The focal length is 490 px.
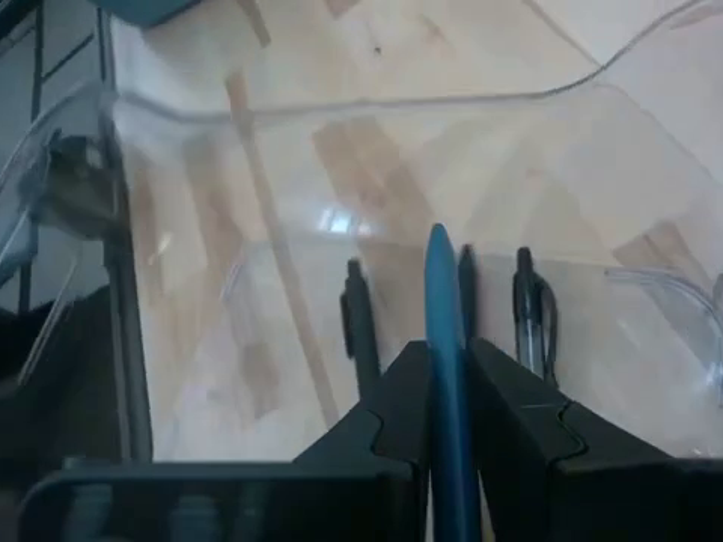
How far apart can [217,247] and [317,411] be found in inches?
4.72

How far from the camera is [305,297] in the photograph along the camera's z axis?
23.5cm

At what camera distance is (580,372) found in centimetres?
16.0

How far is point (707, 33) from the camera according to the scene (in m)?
0.182

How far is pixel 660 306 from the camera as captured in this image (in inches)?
6.18

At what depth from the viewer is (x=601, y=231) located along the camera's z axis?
176 millimetres

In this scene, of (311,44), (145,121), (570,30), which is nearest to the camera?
(570,30)

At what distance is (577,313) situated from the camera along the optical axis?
169mm

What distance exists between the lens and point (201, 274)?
280 mm

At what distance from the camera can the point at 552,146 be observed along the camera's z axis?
0.199 m

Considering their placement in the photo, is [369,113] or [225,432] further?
[369,113]

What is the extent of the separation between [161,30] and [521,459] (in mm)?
449

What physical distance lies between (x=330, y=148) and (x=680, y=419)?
201 millimetres

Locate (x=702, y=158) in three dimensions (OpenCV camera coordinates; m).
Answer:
(0.124, -0.041, 0.167)

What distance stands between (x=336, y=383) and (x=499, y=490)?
0.438 ft

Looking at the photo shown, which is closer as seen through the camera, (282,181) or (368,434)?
(368,434)

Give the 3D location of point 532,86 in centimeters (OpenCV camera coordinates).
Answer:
(7.7, -8.3, 21.4)
